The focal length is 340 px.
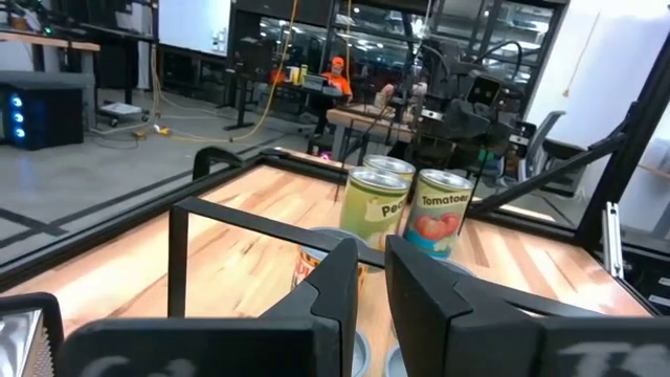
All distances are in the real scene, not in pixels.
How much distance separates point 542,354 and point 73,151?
3.829 metres

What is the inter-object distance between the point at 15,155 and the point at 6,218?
3.861 feet

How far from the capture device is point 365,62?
4.417m

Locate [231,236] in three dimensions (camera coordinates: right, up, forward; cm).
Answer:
(-14.8, -6.1, 47.0)

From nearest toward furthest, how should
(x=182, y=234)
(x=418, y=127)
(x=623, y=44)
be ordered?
(x=182, y=234) < (x=418, y=127) < (x=623, y=44)

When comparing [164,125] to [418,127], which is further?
[164,125]

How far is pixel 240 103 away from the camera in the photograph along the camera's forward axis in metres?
4.337

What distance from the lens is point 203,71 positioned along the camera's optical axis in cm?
489.7

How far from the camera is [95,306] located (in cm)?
30.8

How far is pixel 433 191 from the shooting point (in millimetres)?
403

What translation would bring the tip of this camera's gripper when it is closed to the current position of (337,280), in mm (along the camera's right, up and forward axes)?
(-10, 0, -36)

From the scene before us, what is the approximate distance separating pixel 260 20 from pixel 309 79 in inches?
51.16

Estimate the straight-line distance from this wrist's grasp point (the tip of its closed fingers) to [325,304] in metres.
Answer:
0.048

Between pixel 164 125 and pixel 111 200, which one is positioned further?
pixel 164 125

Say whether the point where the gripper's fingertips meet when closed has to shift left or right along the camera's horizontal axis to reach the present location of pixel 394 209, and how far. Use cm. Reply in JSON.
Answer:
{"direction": "right", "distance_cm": 4.8}

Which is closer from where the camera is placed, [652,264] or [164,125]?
[652,264]

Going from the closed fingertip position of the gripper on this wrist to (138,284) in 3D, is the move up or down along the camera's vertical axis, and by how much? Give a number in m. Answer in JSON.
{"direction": "down", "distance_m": 0.076}

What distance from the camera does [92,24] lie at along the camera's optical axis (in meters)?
3.422

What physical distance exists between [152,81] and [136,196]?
2838mm

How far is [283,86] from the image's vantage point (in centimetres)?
397.4

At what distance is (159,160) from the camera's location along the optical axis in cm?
319.0

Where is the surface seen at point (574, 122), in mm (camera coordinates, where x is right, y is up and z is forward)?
(3049, 904, 4340)

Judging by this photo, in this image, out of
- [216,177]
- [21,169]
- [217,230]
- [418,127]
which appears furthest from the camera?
[21,169]

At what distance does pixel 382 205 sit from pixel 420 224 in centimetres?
10.0

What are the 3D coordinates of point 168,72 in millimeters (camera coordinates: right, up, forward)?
(-2469, 1728, 4882)

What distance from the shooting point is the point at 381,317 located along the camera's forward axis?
307mm

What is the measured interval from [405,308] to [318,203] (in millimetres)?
564
